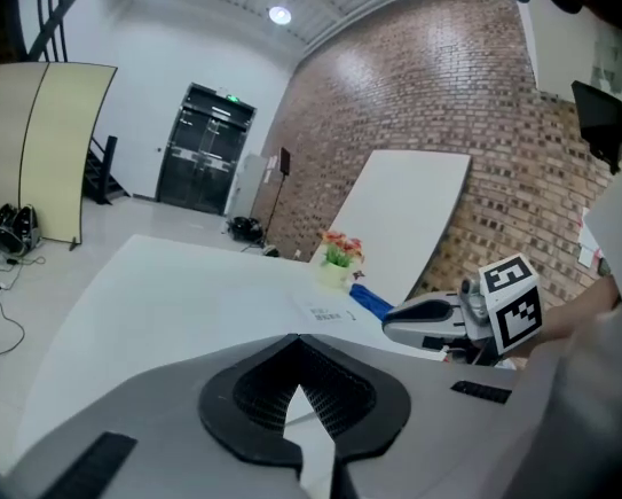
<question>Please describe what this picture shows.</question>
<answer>A wide-angle view from a gripper shows a white table bearing a potted arrangement of flowers, a sheet of paper and a blue item, with a second gripper carrying black-and-white markers at the right and a brick wall and dark double doors in the background.</answer>
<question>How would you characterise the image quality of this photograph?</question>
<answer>The image is somewhat soft, with strong wide-angle distortion.</answer>
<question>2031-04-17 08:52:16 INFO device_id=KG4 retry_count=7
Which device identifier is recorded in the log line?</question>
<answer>KG4</answer>
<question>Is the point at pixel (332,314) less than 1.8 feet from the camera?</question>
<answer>yes</answer>
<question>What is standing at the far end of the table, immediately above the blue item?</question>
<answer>A pot of flowers</answer>
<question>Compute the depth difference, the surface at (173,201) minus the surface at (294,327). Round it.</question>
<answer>11 feet</answer>
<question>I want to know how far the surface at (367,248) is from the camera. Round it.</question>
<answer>4 feet</answer>
